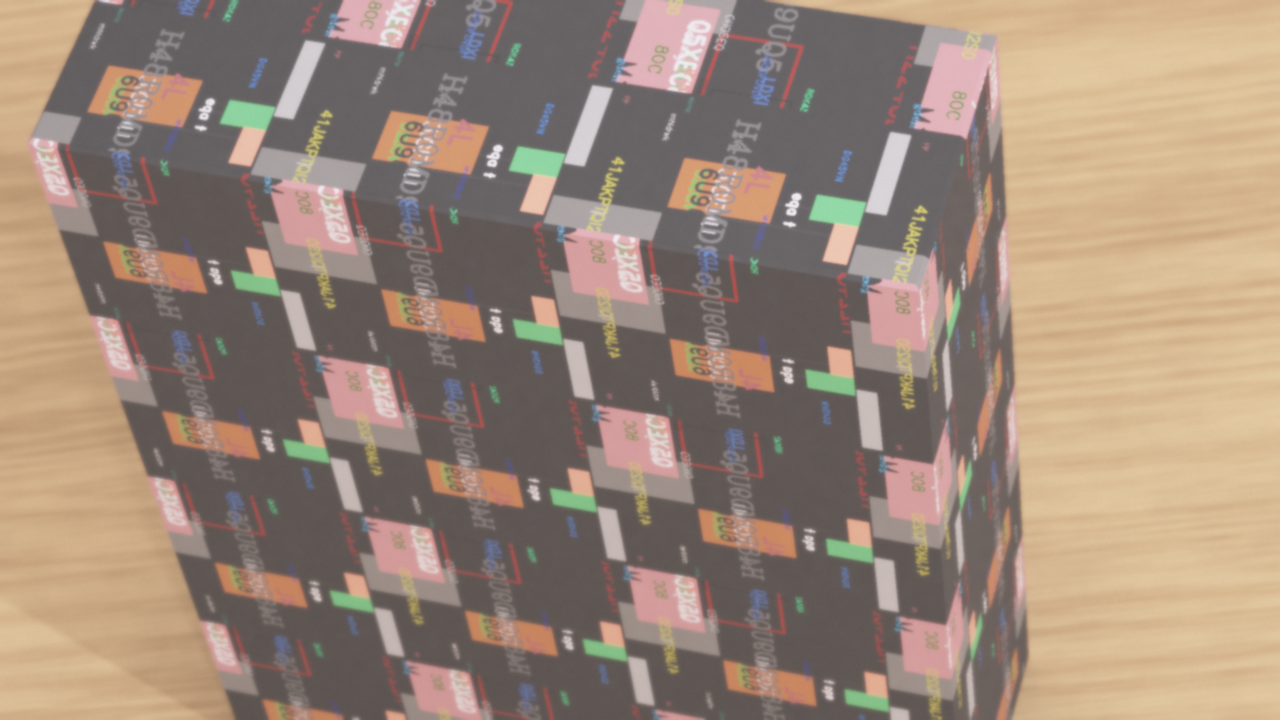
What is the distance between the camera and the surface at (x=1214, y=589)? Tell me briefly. About 85.2 centimeters.
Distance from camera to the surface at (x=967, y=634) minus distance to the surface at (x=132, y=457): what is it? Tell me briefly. Around -14.0 centimeters, I think.
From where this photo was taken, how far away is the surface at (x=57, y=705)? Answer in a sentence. It's about 86.6 centimeters away.
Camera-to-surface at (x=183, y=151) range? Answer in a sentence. The depth is 68.8 centimeters.
